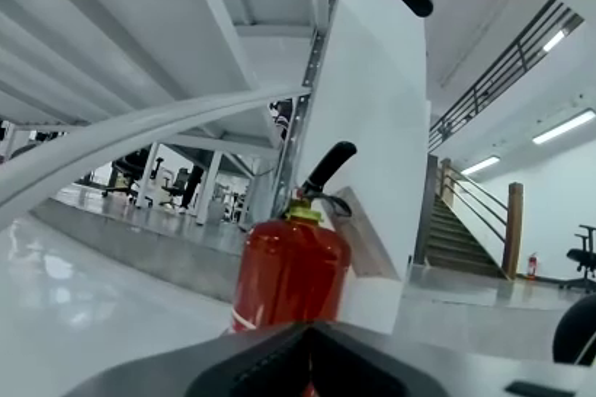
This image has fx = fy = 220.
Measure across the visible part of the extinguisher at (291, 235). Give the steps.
Actual size ~ 10.6 cm
Edges: (252, 229), (348, 246)
Apparent size = sqrt((348 - 252)**2 + (246 - 229)**2) = 97 px
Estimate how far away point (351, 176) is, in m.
0.37
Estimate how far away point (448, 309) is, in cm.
49.3
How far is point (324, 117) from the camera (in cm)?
38.0
